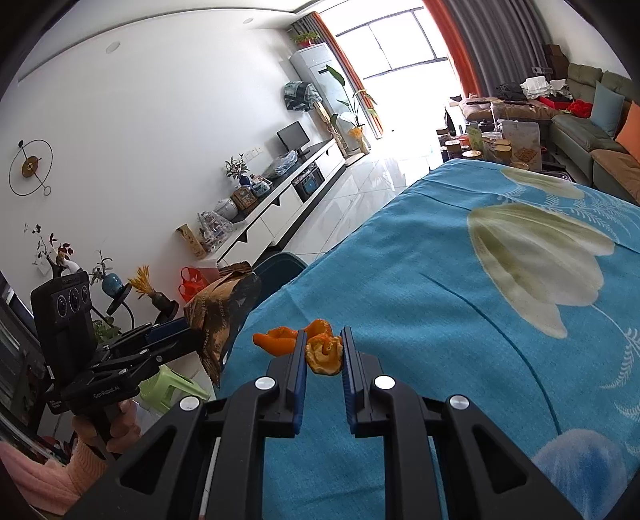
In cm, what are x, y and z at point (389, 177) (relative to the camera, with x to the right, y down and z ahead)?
(61.9, -93.1, 209.3)

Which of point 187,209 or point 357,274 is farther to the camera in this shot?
point 187,209

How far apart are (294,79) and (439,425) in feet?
11.617

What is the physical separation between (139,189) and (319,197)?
1.617 metres

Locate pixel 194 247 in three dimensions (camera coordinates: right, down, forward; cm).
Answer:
(-90.8, -20.9, 157.0)

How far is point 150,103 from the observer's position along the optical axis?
3.930 ft

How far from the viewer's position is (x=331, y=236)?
175.4 cm

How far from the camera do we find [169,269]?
149.6cm

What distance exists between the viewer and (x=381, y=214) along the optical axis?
0.922 feet

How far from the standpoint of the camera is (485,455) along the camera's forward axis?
4.5 cm

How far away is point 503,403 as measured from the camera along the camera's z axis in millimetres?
96

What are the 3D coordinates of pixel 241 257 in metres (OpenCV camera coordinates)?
(-0.554, -0.137, 1.629)

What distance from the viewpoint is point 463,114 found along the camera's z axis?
5.133ft

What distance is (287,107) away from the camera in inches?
92.77

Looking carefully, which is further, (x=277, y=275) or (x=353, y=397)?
(x=277, y=275)

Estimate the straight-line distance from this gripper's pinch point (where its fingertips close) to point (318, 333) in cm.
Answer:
1.5

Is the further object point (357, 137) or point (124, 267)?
point (357, 137)

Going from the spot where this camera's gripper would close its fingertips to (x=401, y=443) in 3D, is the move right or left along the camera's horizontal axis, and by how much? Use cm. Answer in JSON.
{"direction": "right", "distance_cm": 1.9}

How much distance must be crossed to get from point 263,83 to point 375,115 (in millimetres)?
1584

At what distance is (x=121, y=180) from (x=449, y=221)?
1.879 metres

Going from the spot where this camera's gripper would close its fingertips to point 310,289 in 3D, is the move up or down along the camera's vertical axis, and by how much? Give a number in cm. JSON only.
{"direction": "up", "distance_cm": 2.4}

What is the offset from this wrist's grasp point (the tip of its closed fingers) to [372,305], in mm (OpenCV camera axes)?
(39, -14, 63)

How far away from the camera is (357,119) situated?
8.870 feet

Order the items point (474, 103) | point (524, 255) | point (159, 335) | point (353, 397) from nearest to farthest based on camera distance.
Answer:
1. point (353, 397)
2. point (524, 255)
3. point (159, 335)
4. point (474, 103)

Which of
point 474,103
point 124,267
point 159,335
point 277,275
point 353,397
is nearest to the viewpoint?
point 353,397

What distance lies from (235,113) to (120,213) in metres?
1.392

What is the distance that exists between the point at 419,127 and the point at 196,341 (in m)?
3.829
